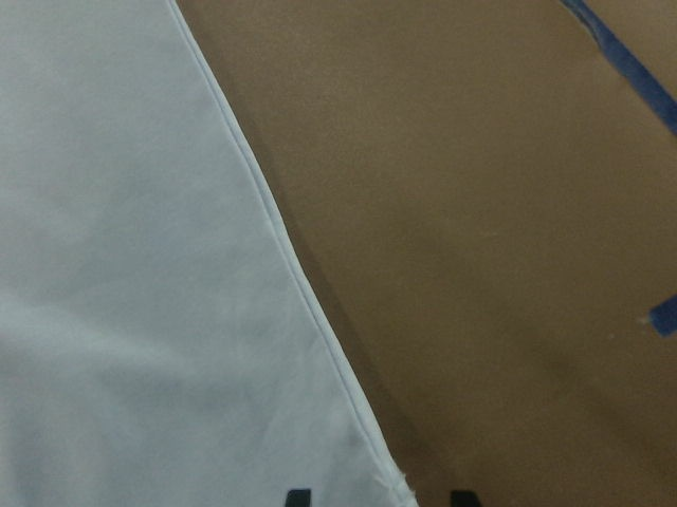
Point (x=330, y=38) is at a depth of 22.1 centimeters.
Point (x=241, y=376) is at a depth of 17.7 centimeters.
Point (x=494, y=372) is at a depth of 17.2 centimeters.
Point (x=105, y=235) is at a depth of 19.9 centimeters.
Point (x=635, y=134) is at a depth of 19.4 centimeters.
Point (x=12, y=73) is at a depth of 23.0 centimeters.
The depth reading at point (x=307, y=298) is 18.4 centimeters.
